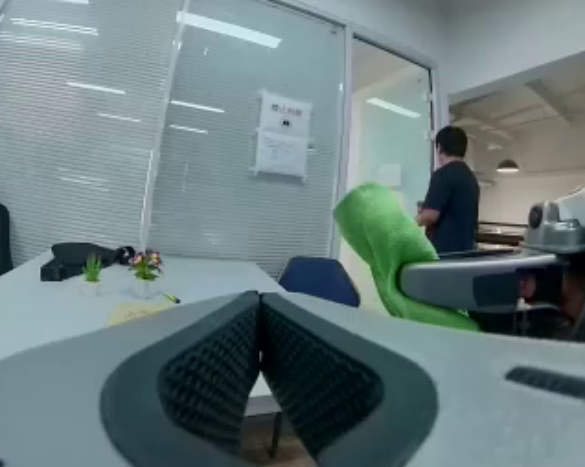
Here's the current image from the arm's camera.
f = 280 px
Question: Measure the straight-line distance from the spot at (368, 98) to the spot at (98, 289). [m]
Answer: Around 1.961 metres, point to point.

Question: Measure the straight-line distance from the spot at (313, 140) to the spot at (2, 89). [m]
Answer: Around 1.773 metres, point to point.

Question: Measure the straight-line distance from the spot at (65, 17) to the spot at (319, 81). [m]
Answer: Around 1.555 metres, point to point.

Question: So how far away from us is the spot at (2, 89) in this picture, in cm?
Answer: That's 80.9 centimetres.

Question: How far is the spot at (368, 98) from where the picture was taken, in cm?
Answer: The spot at (368, 98) sits about 183.2 centimetres away.

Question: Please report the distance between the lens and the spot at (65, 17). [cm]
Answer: About 85.9 centimetres.

